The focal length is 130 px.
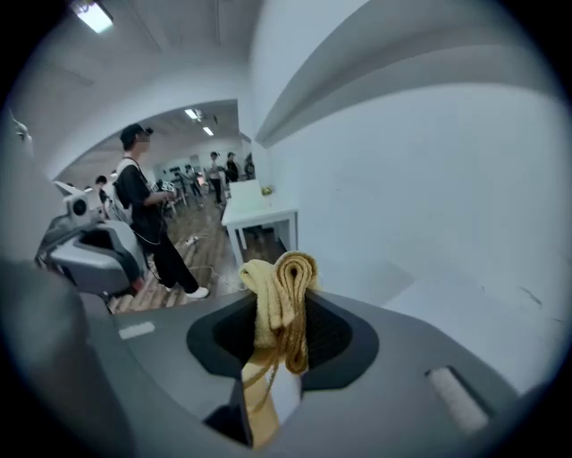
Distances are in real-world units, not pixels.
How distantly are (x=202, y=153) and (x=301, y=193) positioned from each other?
19.377 ft

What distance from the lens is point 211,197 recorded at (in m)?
4.82

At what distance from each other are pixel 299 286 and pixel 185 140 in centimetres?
690.0

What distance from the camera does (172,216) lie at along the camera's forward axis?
3781 millimetres

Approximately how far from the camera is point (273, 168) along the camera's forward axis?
172.1 centimetres

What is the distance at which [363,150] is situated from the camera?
41.1 centimetres

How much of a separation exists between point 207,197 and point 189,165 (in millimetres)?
1814

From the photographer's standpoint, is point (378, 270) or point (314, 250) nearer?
point (378, 270)

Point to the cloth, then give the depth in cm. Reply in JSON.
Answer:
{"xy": [280, 300], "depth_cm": 8.9}

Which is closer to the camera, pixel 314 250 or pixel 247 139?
pixel 314 250

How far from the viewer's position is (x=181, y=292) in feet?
4.38

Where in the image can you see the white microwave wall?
[428,188]

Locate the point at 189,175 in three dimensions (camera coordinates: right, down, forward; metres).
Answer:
(-3.968, -2.040, 4.817)

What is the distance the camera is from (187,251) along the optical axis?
2.07 metres

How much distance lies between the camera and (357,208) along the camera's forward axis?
0.50 metres

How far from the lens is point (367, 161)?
0.41 m

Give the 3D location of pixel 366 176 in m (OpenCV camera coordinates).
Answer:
(0.297, -0.172, 0.428)

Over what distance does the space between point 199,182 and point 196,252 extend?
13.237 ft

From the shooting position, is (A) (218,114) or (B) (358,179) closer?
(B) (358,179)
